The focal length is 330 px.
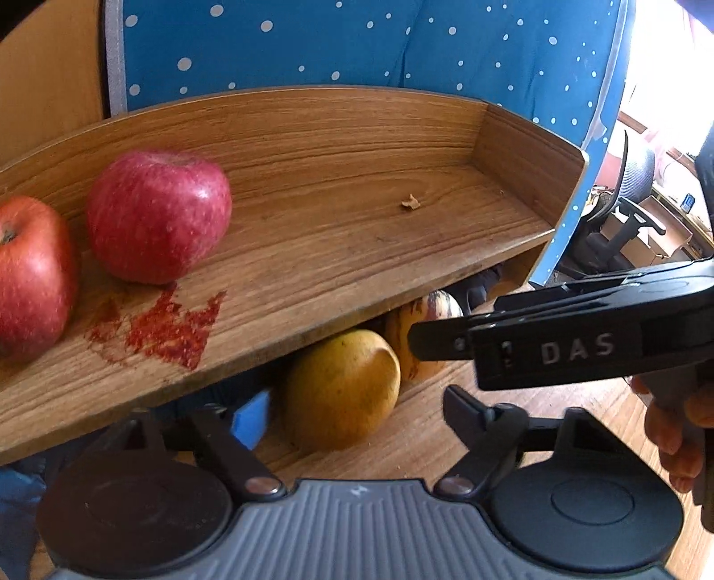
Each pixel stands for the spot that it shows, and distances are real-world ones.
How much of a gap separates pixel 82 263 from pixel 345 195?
16.6 cm

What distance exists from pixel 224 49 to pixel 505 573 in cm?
21.7

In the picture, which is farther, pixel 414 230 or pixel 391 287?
pixel 414 230

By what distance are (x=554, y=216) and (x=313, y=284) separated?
0.696 ft

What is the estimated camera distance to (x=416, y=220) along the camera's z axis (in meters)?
0.201

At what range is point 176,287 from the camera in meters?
0.136

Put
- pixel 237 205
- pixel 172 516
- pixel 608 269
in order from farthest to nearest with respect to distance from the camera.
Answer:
pixel 608 269 → pixel 237 205 → pixel 172 516

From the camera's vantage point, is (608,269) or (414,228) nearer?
(414,228)

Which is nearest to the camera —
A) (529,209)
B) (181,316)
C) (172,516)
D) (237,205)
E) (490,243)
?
(172,516)

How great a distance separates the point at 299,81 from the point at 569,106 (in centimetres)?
27.4

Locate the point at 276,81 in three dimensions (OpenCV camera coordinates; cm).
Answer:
(-4.8, -13.1, 15.4)

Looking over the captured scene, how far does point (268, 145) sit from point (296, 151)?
0.066 ft

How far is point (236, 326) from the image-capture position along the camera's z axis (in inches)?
5.11

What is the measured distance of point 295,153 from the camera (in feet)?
0.607

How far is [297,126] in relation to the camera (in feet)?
0.564

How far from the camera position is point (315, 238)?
17.3cm

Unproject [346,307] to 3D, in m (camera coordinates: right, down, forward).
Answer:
(-0.006, 0.000, 0.147)

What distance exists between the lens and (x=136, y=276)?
117 mm

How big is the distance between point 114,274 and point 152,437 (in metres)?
0.082

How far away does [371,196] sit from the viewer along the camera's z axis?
8.25 inches

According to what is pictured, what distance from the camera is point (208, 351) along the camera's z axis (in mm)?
120

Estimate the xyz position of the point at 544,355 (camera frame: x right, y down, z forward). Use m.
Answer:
(0.052, 0.013, 0.082)

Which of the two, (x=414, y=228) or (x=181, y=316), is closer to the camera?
(x=181, y=316)
